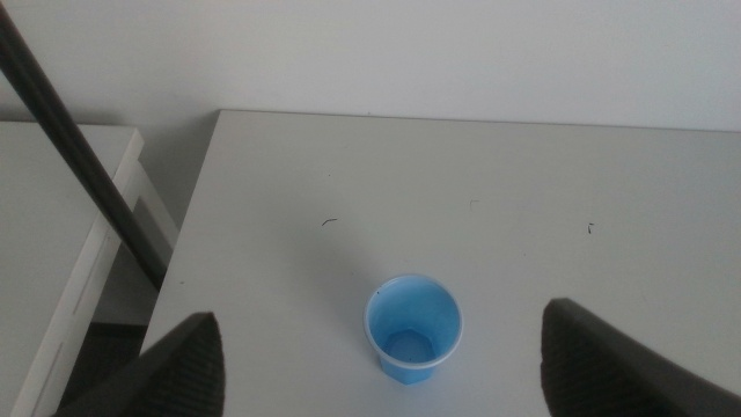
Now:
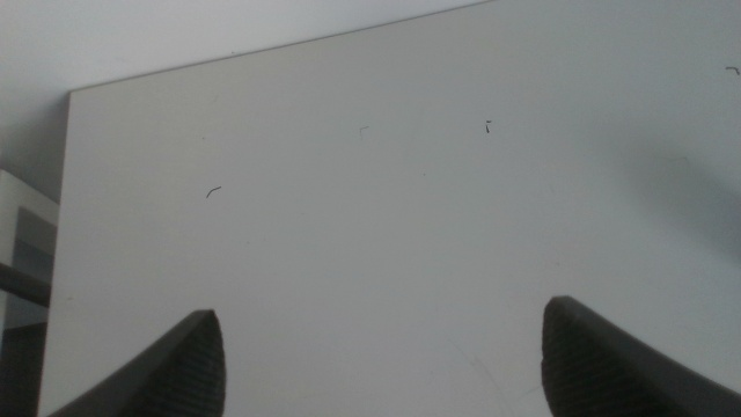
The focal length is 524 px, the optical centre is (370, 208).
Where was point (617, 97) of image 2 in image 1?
[713, 232]
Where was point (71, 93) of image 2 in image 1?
[220, 111]
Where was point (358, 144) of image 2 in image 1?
[467, 213]
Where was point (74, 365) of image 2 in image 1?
hidden
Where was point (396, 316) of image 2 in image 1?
[482, 376]
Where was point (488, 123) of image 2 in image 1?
[590, 225]
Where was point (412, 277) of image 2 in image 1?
[502, 343]
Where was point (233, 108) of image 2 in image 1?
[359, 157]
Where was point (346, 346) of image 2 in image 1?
[430, 391]
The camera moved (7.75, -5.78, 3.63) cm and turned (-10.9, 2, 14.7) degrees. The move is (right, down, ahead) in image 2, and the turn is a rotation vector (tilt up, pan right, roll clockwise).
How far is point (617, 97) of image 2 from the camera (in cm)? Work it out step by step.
Same point in image 1: (713, 232)
Lens distortion: small
Corrected for the turn = (713, 232) rotated by (10.9, -2, -14.7) degrees = (678, 47)
Parallax in x = 678 - 617 = 61 px
Pixels from centre = 678 - 370 = 308 px
Depth = (focal length * move right - pixels from centre * move ahead) / parallax = (524 * 7.75 - 308 * 3.63) / 61 = (4061 - 1118.04) / 61 = 2942.96 / 61 = 48.2 cm
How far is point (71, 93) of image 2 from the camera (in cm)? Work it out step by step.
Same point in image 1: (220, 111)
Lens distortion: small
Corrected for the turn = (220, 111) rotated by (10.9, -2, -14.7) degrees = (158, 50)
Parallax in x = 158 - 71 = 87 px
Pixels from centre = 158 - 370 = -212 px
Depth = (focal length * move right - pixels from centre * move ahead) / parallax = (524 * 7.75 - (-212) * 3.63) / 87 = (4061 - (-769.56)) / 87 = 4830.56 / 87 = 55.5 cm
